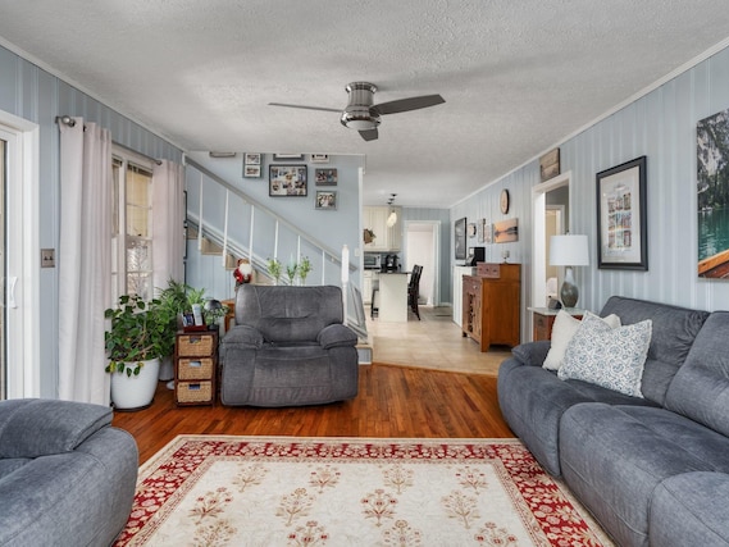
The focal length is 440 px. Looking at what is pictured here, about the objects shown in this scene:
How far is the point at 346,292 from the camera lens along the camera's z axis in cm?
518

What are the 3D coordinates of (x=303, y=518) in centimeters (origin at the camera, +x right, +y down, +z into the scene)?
(-28, 111, 201)

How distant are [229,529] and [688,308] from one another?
2915 millimetres

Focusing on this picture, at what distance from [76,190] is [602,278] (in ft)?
13.6

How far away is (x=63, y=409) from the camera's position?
5.58 ft

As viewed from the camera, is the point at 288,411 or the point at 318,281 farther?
the point at 318,281

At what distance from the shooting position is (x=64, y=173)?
3.02 metres

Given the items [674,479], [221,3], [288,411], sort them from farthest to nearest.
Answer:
1. [288,411]
2. [221,3]
3. [674,479]

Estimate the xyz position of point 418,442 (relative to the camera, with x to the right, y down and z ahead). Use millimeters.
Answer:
(345, 1085, 2845)

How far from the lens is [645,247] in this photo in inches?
126

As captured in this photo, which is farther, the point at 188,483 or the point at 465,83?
the point at 465,83

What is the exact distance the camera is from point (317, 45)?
8.54 feet

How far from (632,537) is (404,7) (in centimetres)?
249

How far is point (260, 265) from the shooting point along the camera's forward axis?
209 inches

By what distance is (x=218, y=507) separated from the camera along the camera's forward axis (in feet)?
6.84

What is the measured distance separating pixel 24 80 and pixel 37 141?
1.20 ft

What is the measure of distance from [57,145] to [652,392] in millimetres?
3997

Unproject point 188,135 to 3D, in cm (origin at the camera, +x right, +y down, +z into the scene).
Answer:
(-180, -142, 458)

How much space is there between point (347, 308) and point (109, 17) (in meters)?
3.61

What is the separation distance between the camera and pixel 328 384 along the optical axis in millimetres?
3471

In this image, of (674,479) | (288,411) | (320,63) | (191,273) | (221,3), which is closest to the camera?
(674,479)

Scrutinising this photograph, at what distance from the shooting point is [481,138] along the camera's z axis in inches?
180
